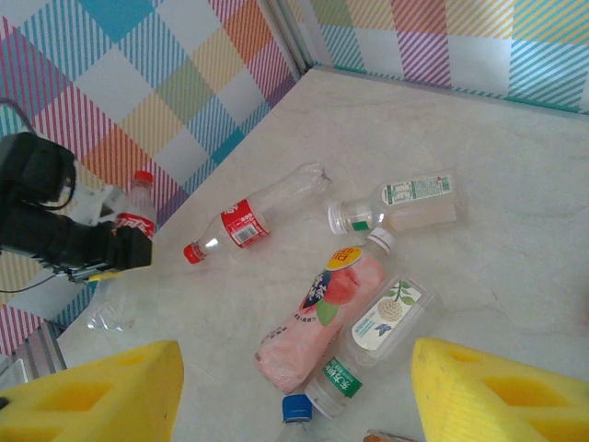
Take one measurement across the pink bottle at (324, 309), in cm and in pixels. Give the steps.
Actual size ≈ 20.3 cm
Opposite edges: (268, 378), (388, 233)
Apparent size = sqrt((388 - 268)^2 + (378 - 233)^2) = 188 px
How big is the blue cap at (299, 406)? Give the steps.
Actual size ≈ 3.0 cm
Opposite edges: (282, 408), (311, 406)
Apparent size = sqrt((311 - 282)^2 + (408 - 406)^2) = 29 px
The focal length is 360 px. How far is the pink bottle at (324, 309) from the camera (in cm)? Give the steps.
Distance = focal length * actual size / apparent size = 360 * 20.3 / 188 = 38.9 cm
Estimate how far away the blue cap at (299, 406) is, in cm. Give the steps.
Distance = focal length * actual size / apparent size = 360 * 3.0 / 29 = 37.2 cm
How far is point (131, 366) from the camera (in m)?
0.076
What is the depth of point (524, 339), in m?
0.343
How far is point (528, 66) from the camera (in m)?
0.465
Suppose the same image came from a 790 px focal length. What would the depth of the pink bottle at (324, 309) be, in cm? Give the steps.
Distance = focal length * actual size / apparent size = 790 * 20.3 / 188 = 85.3 cm
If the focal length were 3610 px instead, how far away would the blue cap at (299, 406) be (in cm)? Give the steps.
Distance = focal length * actual size / apparent size = 3610 * 3.0 / 29 = 373.4 cm
